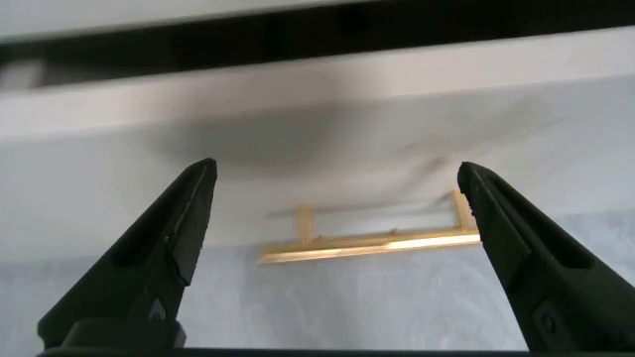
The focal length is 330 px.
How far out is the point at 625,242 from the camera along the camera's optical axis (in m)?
0.553

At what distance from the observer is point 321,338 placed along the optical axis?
56.1 centimetres

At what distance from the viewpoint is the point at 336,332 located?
562 millimetres

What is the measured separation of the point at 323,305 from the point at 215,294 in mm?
204

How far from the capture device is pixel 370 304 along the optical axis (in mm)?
570

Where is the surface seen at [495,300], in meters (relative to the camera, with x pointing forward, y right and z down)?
(0.549, 0.313, 0.215)

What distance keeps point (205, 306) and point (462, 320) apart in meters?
0.460

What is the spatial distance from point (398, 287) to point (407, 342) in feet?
0.295

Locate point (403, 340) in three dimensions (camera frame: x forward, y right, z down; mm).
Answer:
(547, 152, 281)

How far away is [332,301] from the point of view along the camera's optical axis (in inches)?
22.75

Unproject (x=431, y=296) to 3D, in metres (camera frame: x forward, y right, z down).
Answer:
(0.564, 0.205, 0.211)

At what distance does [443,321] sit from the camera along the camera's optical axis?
0.549m

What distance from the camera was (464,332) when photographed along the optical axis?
54.1 cm

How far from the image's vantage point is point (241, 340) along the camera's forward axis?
22.34 inches

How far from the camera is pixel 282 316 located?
579 millimetres

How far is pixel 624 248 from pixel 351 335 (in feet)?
1.639
